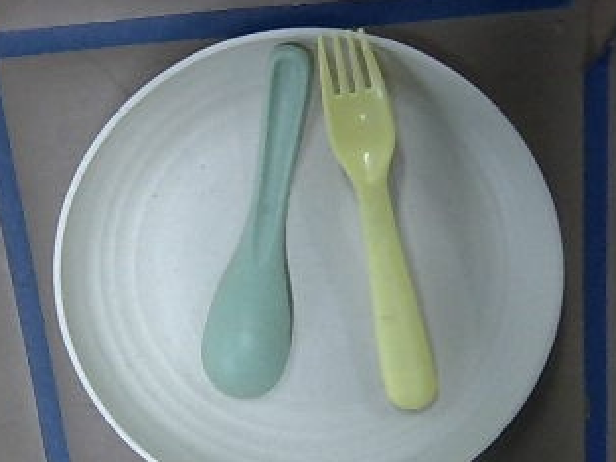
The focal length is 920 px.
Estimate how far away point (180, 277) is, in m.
0.386
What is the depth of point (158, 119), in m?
0.361
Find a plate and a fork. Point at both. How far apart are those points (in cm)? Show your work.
Plate: pixel (156, 202), depth ≈ 37.2 cm
Fork: pixel (354, 93), depth ≈ 34.7 cm
Offset in the image plane ≈ 8.8 cm
Depth offset = 37.2 - 34.7 = 2.5 cm
Total distance = √(offset in the image plane² + depth offset²) = √(8.8² + 2.5²) = 9.1 cm
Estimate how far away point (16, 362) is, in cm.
40.0
